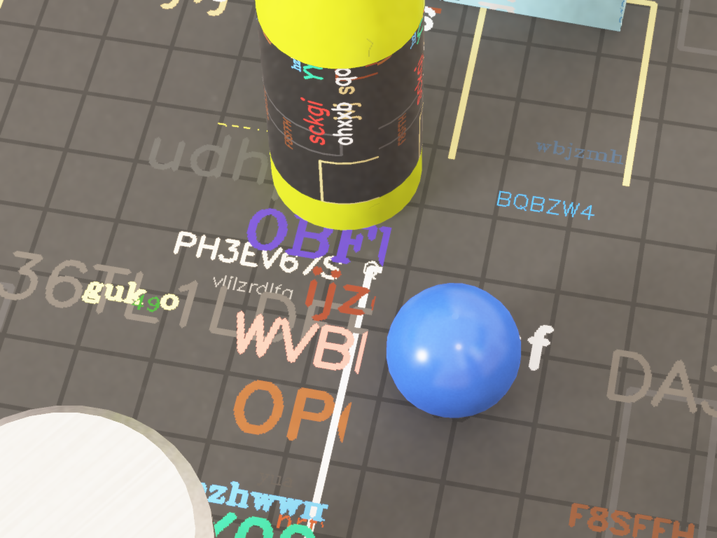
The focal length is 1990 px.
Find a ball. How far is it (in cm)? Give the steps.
Location: (454, 350)
Opposite edges: (386, 350), (520, 350)
Span in the image = 520 - 386 = 134 px
Real span: about 3.9 cm
Distance from the camera = focal length * real span / span in the image = 1990 * 3.9 / 134 = 57.9 cm
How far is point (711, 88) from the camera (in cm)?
66.3
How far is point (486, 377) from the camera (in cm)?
57.3
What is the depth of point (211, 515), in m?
0.468
